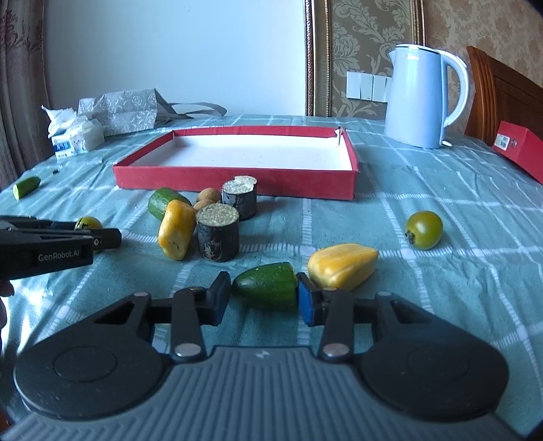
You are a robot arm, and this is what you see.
Q: How far back from the lens is the spot at pixel (305, 190) in cm? Reply in plain English.
A: As far as I can tell, the spot at pixel (305, 190) is 26.5 cm from the camera.
Q: I need to know which of the spot at pixel (341, 383) and the spot at pixel (381, 83) is farther from the camera. Reply in plain English.
A: Depth comparison of the spot at pixel (341, 383) and the spot at pixel (381, 83): the farther is the spot at pixel (381, 83).
Q: Depth reading at the spot at pixel (368, 14) in cm? Reply in plain English.
A: The spot at pixel (368, 14) appears at a camera distance of 55.2 cm.
Q: How far is it from the spot at pixel (214, 40) over to the spot at pixel (187, 121) in cm? Reply in plain English.
A: The distance of the spot at pixel (214, 40) from the spot at pixel (187, 121) is about 32.3 cm.
Q: Work out how far the spot at pixel (415, 136) is from the camera's viewpoint. Measure in cm. Reply in plain English.
A: The depth of the spot at pixel (415, 136) is 45.8 cm.
